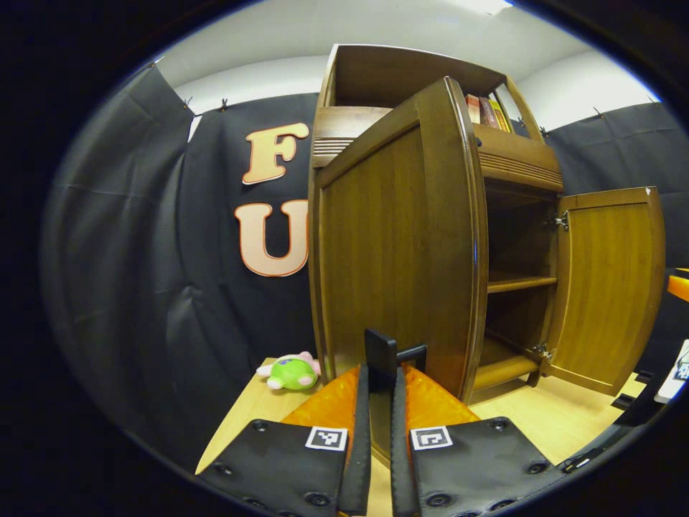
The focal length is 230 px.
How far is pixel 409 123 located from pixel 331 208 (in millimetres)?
186

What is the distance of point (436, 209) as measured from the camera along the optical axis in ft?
0.416

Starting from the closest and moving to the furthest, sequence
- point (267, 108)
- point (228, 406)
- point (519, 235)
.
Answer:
point (519, 235), point (228, 406), point (267, 108)

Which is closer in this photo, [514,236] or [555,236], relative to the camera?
[555,236]

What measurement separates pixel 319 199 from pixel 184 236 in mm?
723

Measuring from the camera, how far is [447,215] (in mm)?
118

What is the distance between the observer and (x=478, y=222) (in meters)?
0.100

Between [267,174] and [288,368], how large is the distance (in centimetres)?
80.5

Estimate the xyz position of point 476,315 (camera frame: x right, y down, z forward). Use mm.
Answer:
(68, 34, 102)

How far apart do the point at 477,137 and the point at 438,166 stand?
1.180ft

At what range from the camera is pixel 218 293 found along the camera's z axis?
2.814 feet

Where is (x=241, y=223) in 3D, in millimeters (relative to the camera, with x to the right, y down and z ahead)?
(-418, -157, 852)

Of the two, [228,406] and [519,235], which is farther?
[228,406]

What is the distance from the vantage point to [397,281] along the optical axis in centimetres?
17.1

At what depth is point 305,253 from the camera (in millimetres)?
870

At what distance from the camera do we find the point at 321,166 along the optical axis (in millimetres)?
331

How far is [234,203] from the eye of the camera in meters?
0.854

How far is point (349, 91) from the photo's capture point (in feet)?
2.167

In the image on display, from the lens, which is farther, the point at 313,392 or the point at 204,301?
the point at 204,301

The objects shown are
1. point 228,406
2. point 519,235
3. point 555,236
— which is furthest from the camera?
point 228,406

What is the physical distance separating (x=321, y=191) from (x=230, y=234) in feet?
2.240

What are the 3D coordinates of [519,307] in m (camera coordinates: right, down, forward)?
(0.523, 0.171, 0.530)

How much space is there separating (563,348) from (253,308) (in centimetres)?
107.4
